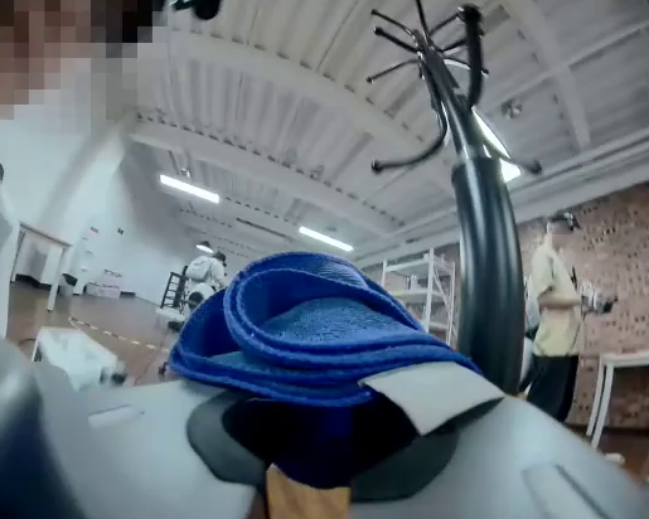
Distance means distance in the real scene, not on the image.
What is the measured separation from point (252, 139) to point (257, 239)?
131.50 inches

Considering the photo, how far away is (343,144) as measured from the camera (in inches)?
86.40

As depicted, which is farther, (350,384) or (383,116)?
(383,116)

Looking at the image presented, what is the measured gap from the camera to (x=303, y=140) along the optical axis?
7.401ft

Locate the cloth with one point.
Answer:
[305, 333]

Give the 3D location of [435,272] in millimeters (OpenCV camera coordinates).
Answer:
(1495, 172, 2333)

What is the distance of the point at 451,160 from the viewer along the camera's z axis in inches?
75.40

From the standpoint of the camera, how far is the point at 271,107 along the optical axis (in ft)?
6.06

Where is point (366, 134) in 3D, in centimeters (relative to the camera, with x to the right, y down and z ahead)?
(47.9, -147.5, 197.8)

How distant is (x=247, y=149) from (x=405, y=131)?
2.19 metres

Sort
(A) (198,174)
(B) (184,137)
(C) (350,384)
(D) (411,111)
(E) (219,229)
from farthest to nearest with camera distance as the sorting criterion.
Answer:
1. (E) (219,229)
2. (A) (198,174)
3. (B) (184,137)
4. (D) (411,111)
5. (C) (350,384)

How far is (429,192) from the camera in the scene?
257.3 cm

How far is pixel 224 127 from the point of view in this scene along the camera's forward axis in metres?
2.19

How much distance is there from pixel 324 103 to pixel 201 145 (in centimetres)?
201.9

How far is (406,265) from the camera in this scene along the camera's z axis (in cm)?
262.6

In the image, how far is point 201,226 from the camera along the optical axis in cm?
481.6

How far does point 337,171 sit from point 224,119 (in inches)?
68.42

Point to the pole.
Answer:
[488,251]

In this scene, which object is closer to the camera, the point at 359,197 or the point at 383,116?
the point at 383,116
